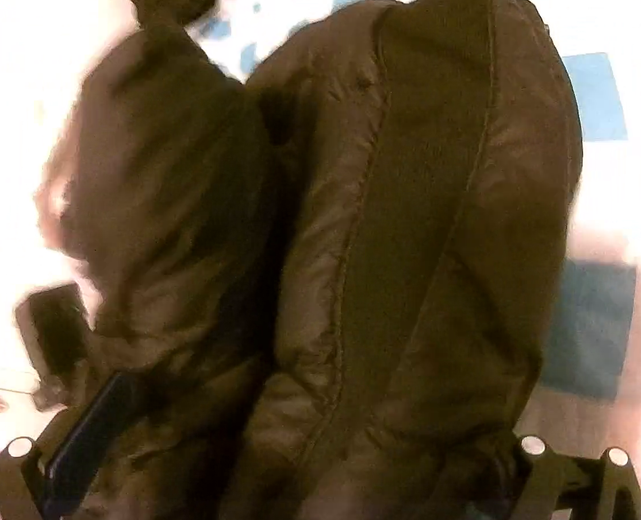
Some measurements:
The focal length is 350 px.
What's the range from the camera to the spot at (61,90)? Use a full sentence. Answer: The z-distance from the camera to the spot at (61,90) is 61.3 cm.
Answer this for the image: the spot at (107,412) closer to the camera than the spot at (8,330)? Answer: Yes
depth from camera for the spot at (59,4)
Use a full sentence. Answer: Relative to the camera, the spot at (59,4) sits at a depth of 54.6 cm.
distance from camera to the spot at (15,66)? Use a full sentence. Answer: Looking through the camera, the spot at (15,66) is about 52.8 cm away.
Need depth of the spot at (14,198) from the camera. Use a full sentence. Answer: The spot at (14,198) sits 60.0 cm from the camera.
